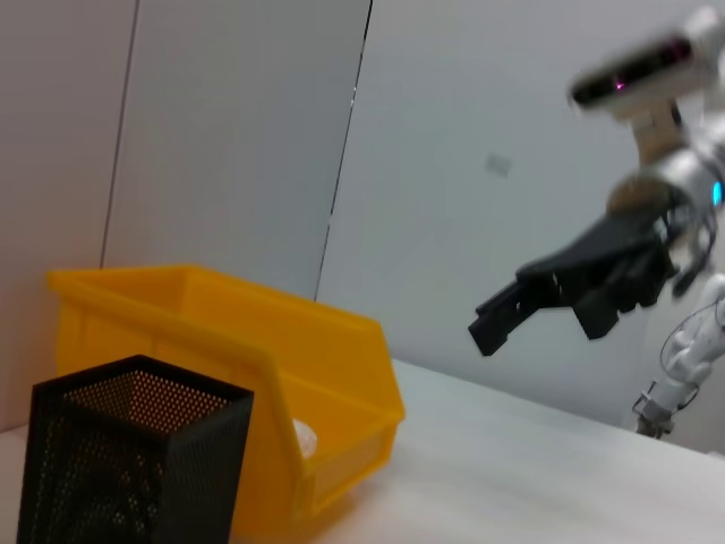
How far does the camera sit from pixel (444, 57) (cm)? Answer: 82.8 cm or so.
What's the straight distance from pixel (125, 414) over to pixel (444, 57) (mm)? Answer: Best guess: 617 mm.
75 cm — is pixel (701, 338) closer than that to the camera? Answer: nope
